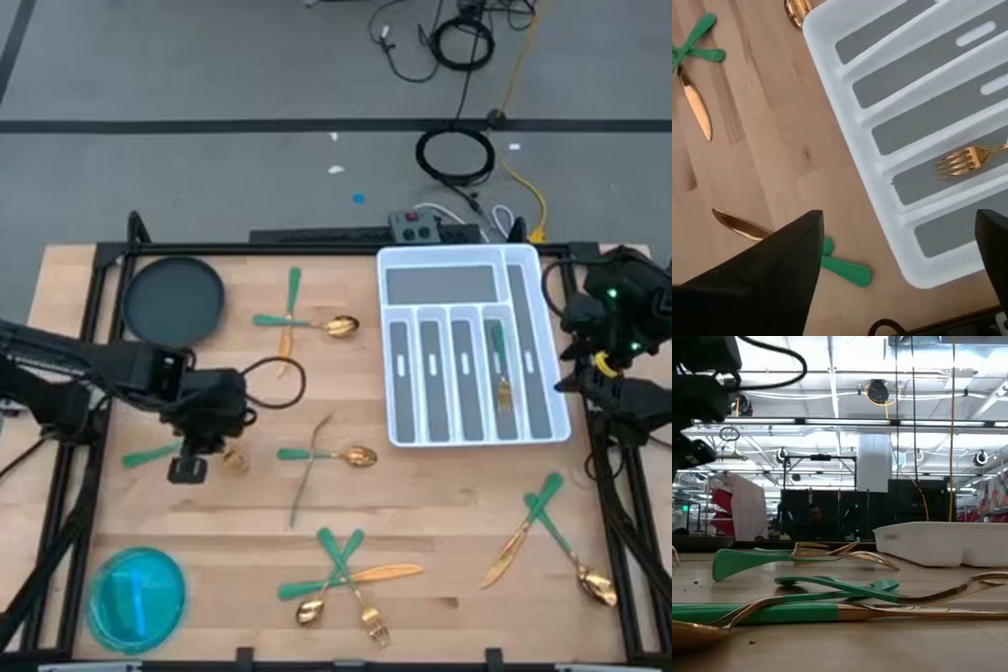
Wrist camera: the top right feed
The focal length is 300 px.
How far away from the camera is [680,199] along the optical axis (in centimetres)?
43.5

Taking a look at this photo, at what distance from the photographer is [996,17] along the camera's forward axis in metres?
0.296

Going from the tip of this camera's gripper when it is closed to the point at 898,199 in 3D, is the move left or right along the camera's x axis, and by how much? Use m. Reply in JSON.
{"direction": "right", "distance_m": 0.041}

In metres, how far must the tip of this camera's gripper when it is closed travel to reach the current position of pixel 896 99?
0.233

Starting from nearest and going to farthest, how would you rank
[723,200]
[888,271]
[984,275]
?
[984,275], [888,271], [723,200]

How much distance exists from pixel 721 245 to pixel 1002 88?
38.3 centimetres

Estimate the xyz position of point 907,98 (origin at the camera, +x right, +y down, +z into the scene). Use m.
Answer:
(0.073, -0.075, 0.318)

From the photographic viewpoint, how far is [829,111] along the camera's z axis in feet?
1.198

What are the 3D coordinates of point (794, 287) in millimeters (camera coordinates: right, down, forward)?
(-11, 30, 77)

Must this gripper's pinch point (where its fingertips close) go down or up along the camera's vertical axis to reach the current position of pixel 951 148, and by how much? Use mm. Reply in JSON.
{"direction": "up", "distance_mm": 39}

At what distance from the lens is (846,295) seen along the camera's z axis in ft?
1.114

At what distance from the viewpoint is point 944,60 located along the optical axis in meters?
0.314

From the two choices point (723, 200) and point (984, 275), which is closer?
point (984, 275)

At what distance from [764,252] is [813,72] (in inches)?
13.19

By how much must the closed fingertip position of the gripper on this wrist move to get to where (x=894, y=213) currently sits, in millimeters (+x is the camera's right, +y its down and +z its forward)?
(35, 28, 200)

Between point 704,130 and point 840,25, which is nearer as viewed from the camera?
point 840,25

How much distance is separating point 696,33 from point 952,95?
363 millimetres

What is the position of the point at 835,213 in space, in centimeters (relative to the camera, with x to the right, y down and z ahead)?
(-0.4, 5.2, 35.2)

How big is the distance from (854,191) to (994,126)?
0.539 feet

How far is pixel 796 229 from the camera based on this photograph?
0.284 ft

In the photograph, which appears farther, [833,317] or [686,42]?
[686,42]

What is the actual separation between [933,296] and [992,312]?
0.189ft

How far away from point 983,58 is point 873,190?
169 millimetres

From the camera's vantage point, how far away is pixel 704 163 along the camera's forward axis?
0.426m

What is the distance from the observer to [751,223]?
39.2 cm

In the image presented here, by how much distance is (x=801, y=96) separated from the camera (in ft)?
1.248

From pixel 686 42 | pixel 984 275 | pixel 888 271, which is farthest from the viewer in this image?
pixel 686 42
